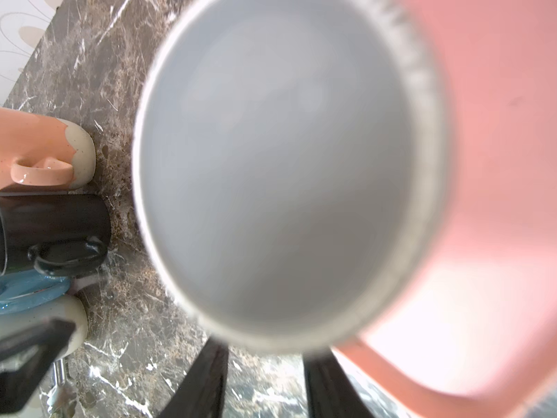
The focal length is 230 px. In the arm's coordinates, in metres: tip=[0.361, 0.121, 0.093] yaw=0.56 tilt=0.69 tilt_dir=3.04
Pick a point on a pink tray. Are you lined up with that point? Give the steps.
Pink tray: pixel (492, 324)
Going straight down, the gripper lands at: (324, 279)
Offset right in the picture ≈ 0.085 m
Offset up in the picture ≈ -0.006 m
Picture right, in the arm's axes = (cos(yaw), sin(yaw)) = (cos(0.56), sin(0.56)) = (0.847, 0.531)
Picture up, in the arm's axes = (-sin(yaw), cos(yaw)) = (-0.531, 0.847)
Move = offset right × picture right + offset up × picture up = 0.085 × (0.847, 0.531) + (-0.006) × (-0.531, 0.847) = (0.075, 0.040) m
Goal = tip + move = (0.361, 0.121) + (0.075, 0.040) = (0.436, 0.161) m
Distance to move = √(0.075² + 0.040²) = 0.085 m
Lined up (within 0.02 m)? 0.085 ≥ 0.02, so no
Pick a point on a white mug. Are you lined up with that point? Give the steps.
White mug: pixel (65, 308)
Going straight down, the gripper lands at: (324, 279)
Offset right in the picture ≈ -0.386 m
Offset up in the picture ≈ -0.109 m
Picture right, in the arm's axes = (cos(yaw), sin(yaw)) = (cos(0.56), sin(0.56)) = (0.847, 0.531)
Picture up, in the arm's axes = (-sin(yaw), cos(yaw)) = (-0.531, 0.847)
Move = offset right × picture right + offset up × picture up = -0.386 × (0.847, 0.531) + (-0.109) × (-0.531, 0.847) = (-0.269, -0.297) m
Goal = tip + move = (0.361, 0.121) + (-0.269, -0.297) = (0.092, -0.176) m
Distance to move = √((-0.269)² + (-0.297)²) = 0.401 m
Lined up (within 0.02 m)? 0.401 ≥ 0.02, so no
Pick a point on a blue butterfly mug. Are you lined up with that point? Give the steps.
Blue butterfly mug: pixel (14, 292)
Going straight down, the gripper lands at: (324, 279)
Offset right in the picture ≈ -0.364 m
Offset up in the picture ≈ -0.061 m
Picture right, in the arm's axes = (cos(yaw), sin(yaw)) = (cos(0.56), sin(0.56)) = (0.847, 0.531)
Picture up, in the arm's axes = (-sin(yaw), cos(yaw)) = (-0.531, 0.847)
Move = offset right × picture right + offset up × picture up = -0.364 × (0.847, 0.531) + (-0.061) × (-0.531, 0.847) = (-0.276, -0.245) m
Goal = tip + move = (0.361, 0.121) + (-0.276, -0.245) = (0.085, -0.124) m
Distance to move = √((-0.276)² + (-0.245)²) = 0.369 m
Lined up (within 0.02 m)? 0.369 ≥ 0.02, so no
